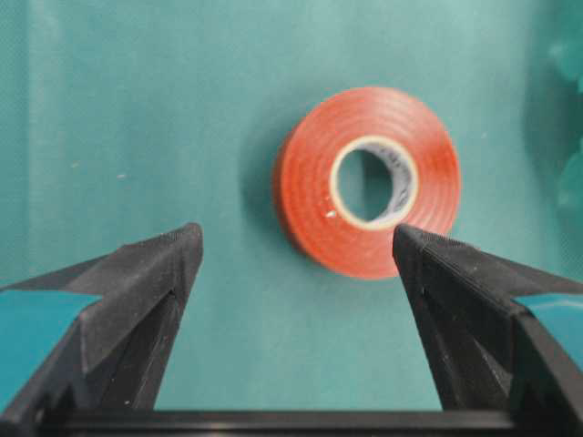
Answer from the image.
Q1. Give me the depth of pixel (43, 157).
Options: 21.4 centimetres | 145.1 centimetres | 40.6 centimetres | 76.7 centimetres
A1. 21.4 centimetres

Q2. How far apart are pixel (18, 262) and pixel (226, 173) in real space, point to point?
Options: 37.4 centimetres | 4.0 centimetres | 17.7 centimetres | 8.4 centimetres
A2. 8.4 centimetres

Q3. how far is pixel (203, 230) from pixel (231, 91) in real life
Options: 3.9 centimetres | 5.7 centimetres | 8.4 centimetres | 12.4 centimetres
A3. 5.7 centimetres

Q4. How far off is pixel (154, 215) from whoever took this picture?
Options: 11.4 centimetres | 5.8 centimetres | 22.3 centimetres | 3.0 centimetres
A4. 22.3 centimetres

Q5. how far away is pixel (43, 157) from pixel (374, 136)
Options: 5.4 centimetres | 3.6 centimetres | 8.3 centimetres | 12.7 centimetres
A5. 12.7 centimetres

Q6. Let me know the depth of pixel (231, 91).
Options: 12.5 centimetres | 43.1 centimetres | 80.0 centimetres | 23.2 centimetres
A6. 23.2 centimetres

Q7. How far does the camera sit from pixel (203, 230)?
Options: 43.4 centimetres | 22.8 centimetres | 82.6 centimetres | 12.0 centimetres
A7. 22.8 centimetres

